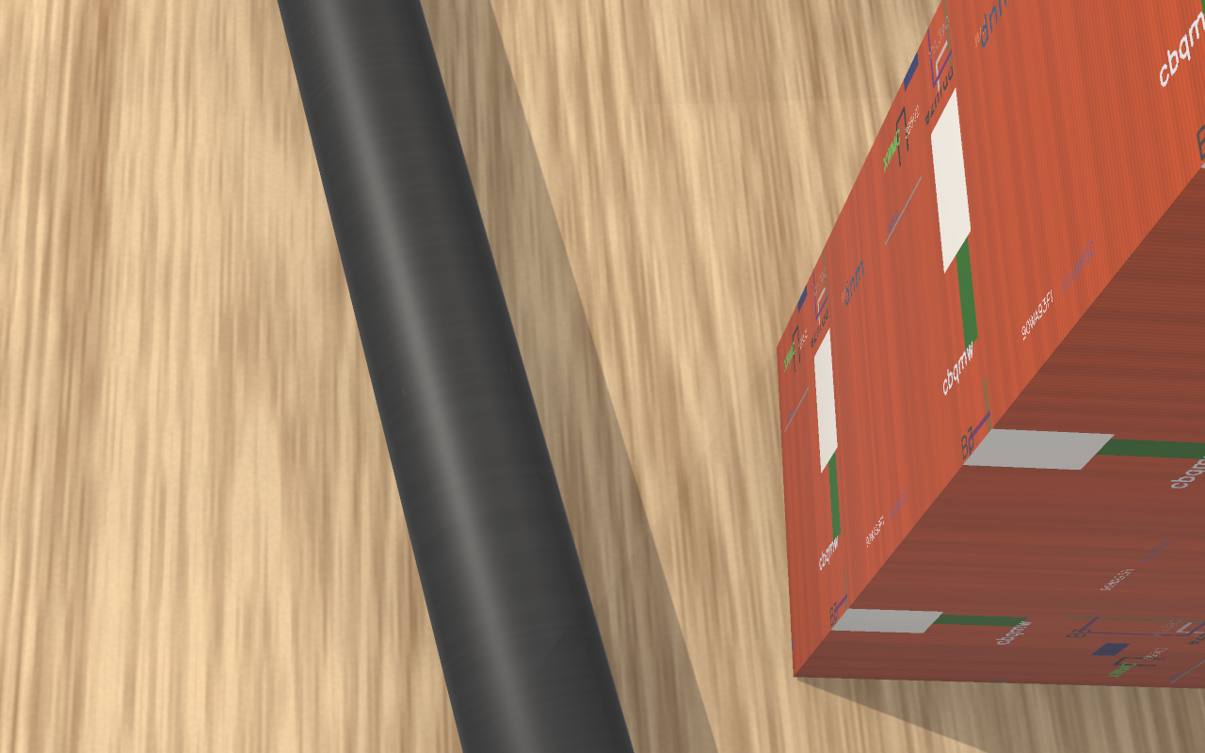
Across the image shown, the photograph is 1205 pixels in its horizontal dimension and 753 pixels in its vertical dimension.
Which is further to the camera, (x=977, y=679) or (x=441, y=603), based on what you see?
(x=977, y=679)

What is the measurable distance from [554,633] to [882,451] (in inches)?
2.24

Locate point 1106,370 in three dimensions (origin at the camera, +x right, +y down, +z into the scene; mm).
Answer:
(52, -1, 184)

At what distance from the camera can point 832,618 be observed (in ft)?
0.869

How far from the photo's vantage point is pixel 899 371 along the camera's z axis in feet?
0.772

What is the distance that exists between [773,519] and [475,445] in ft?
0.189

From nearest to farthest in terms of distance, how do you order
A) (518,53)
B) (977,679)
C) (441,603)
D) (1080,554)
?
(1080,554)
(441,603)
(977,679)
(518,53)

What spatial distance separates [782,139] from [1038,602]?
0.115 metres

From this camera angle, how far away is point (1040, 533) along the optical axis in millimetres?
228

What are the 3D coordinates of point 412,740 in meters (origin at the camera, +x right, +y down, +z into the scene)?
(-0.030, 0.057, 0.278)

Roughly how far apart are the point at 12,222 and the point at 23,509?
0.053 m

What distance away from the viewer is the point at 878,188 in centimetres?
25.0

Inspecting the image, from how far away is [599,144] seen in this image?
12.95 inches

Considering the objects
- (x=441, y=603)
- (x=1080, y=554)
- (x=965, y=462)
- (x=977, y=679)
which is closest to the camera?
(x=965, y=462)

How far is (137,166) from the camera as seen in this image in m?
0.316

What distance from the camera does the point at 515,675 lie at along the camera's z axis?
0.259 metres

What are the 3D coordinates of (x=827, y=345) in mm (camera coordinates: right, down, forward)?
(35, -5, 277)

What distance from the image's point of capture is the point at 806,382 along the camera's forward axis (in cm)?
29.0

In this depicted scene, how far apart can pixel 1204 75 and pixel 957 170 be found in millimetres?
67

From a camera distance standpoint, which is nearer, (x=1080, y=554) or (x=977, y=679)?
(x=1080, y=554)

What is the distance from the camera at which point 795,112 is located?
0.337 m

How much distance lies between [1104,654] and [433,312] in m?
0.118

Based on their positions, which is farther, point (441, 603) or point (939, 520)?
point (441, 603)
